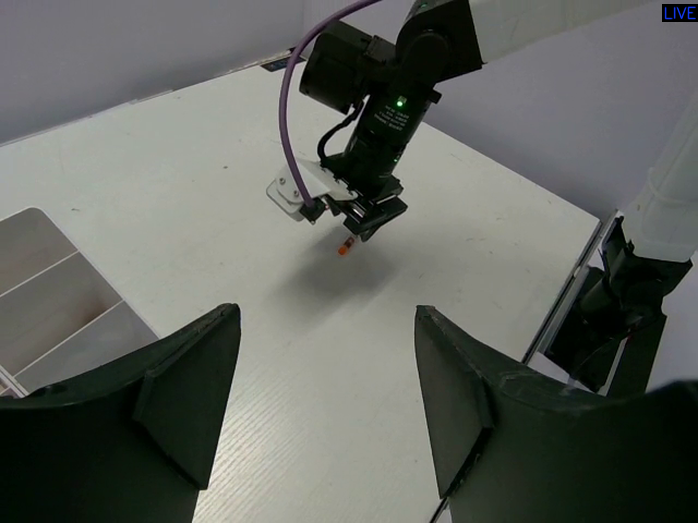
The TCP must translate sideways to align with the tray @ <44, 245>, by 25.3cm to the left.
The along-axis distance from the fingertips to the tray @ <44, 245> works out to 16.3cm.
